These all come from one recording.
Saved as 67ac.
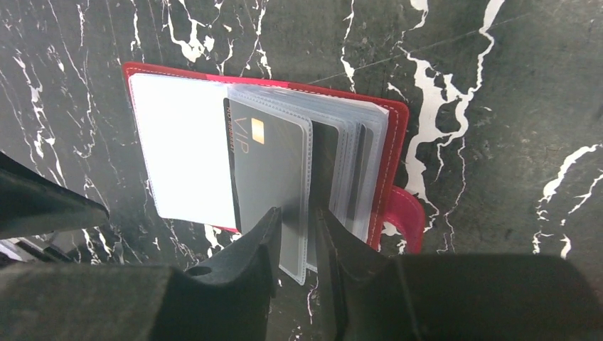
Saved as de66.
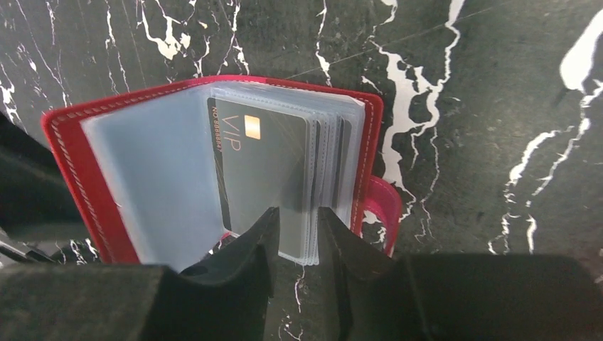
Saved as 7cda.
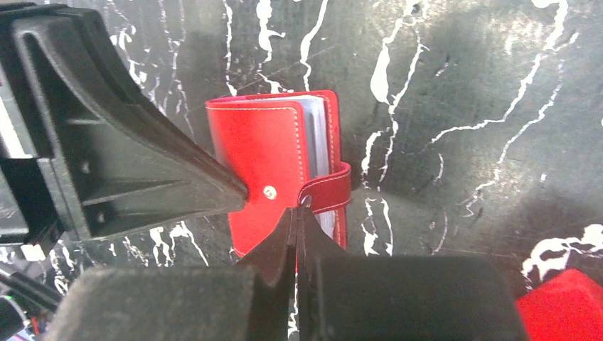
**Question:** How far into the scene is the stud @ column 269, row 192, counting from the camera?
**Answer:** Close to 177 mm.

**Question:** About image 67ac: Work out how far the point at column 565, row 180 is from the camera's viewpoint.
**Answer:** About 118 mm.

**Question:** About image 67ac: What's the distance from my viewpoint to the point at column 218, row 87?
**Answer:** I'd estimate 155 mm.

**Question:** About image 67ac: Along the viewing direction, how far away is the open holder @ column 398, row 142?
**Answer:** It's roughly 138 mm from the lens.

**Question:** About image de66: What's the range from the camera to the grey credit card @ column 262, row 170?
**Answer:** Depth: 155 mm.

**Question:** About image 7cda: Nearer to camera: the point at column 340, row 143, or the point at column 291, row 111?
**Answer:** The point at column 291, row 111 is nearer.

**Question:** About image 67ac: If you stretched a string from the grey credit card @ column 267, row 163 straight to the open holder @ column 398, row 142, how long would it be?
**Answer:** Somewhere around 62 mm.

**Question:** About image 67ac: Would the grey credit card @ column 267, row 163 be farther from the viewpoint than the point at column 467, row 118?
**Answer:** yes

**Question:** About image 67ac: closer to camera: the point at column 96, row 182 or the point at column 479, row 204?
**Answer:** Going with the point at column 479, row 204.

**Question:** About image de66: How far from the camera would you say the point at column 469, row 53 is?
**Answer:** Maybe 115 mm.

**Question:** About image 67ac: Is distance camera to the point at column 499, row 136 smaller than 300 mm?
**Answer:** yes

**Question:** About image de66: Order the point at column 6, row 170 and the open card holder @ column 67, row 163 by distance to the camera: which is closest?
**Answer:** The open card holder @ column 67, row 163, I think.

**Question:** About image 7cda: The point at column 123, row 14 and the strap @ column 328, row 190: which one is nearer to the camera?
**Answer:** Going with the strap @ column 328, row 190.

